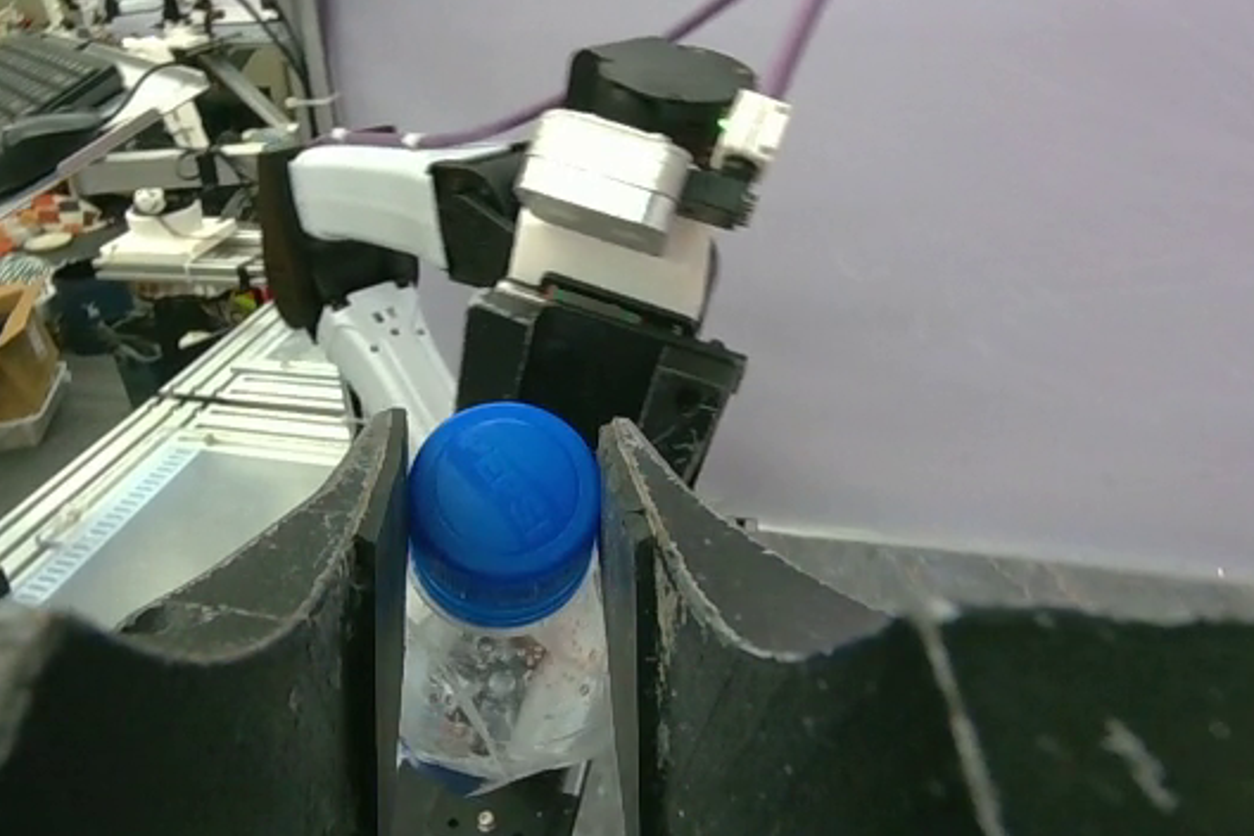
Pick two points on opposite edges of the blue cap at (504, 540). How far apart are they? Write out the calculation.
True span ≈ 3.5 cm
Edges: (504, 402), (504, 628)
Span in the image = 628 − 402 = 226 px
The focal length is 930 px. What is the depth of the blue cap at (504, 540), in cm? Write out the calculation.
Depth = focal length × true span ÷ span in the image = 930 × 3.5 ÷ 226 = 14.4 cm
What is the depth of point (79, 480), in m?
0.919
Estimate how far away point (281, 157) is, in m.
0.569
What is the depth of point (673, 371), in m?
0.264
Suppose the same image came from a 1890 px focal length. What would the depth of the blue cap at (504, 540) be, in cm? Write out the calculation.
Depth = focal length × true span ÷ span in the image = 1890 × 3.5 ÷ 226 = 29.3 cm
